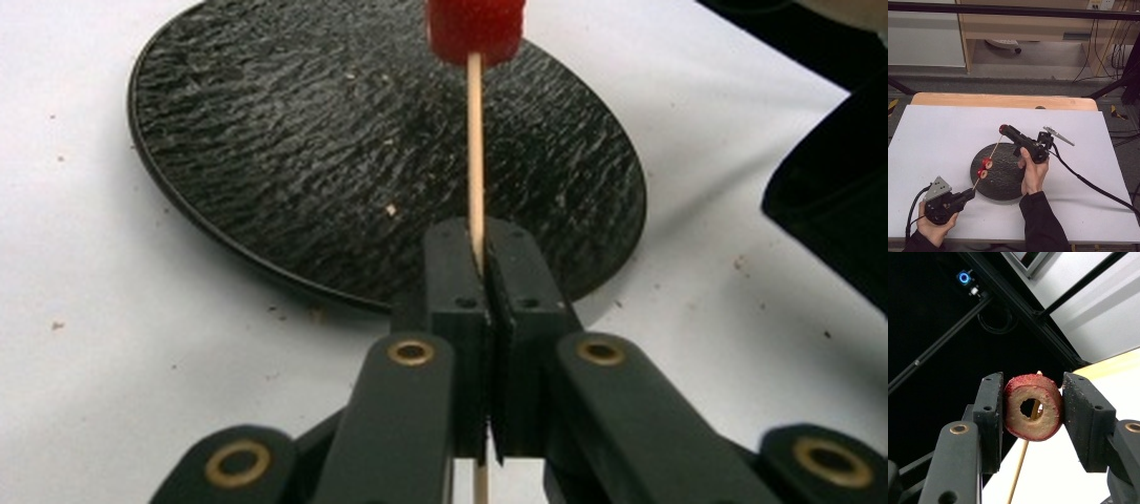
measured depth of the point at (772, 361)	8.6 inches
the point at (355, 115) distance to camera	9.1 inches
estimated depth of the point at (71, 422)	5.2 inches
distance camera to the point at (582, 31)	15.0 inches
